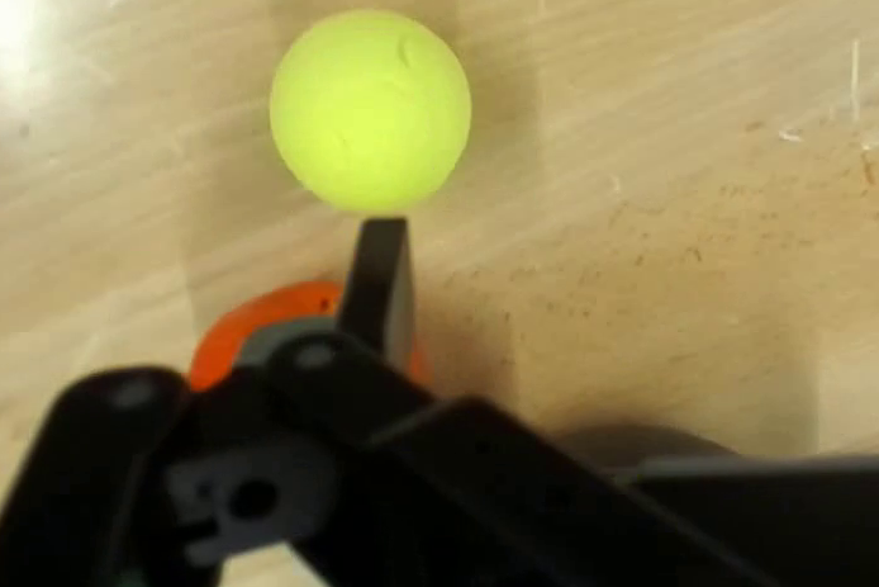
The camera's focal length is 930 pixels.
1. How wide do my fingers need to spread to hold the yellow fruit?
57 mm
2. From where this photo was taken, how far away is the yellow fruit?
255 mm
